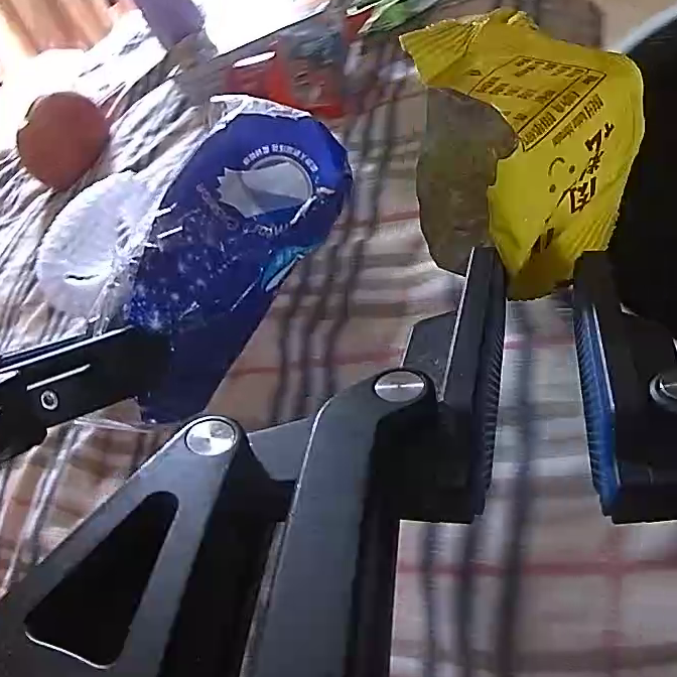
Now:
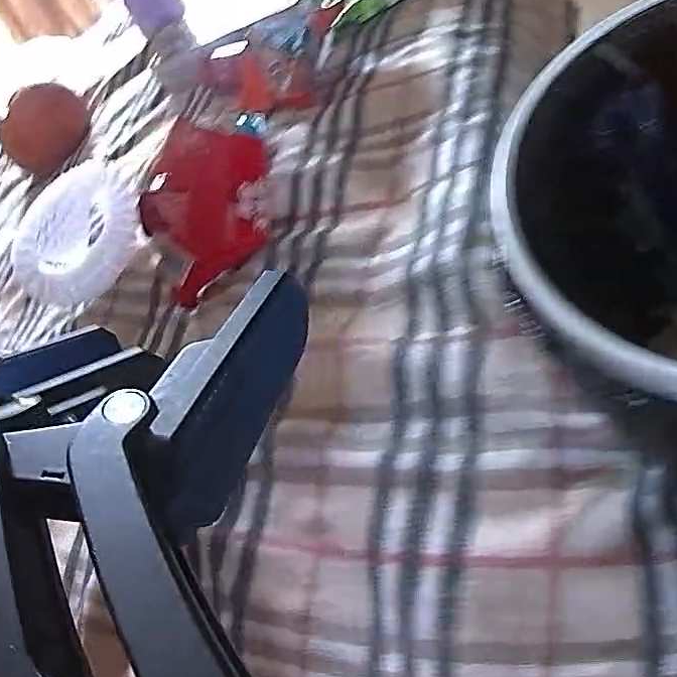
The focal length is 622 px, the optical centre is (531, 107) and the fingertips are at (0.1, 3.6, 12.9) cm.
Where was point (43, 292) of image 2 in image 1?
[69, 305]
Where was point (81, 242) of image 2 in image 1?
[108, 254]
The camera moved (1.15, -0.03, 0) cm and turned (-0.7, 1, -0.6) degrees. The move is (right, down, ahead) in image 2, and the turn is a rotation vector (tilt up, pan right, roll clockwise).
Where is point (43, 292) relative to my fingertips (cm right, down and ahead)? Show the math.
Same point in image 1: (69, 305)
Lens distortion: too large to triangulate
Depth by eye ~ 22.5 cm
Right of the camera ~ -24.0 cm
Down from the camera ~ 9.1 cm
Offset = (right, down, depth) - fingertips = (-24.0, 9.1, 22.5) - (0.1, 3.6, 12.9) = (-24.1, 5.5, 9.6) cm
Is that point where the fingertips would close? no
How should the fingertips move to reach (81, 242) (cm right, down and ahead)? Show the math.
Same point in image 1: (108, 254)
Lens distortion: too large to triangulate
Depth by eye ~ 24.7 cm
Right of the camera ~ -22.7 cm
Down from the camera ~ 6.8 cm
Offset = (right, down, depth) - fingertips = (-22.7, 6.8, 24.7) - (0.1, 3.6, 12.9) = (-22.8, 3.2, 11.8) cm
Is that point where the fingertips would close? no
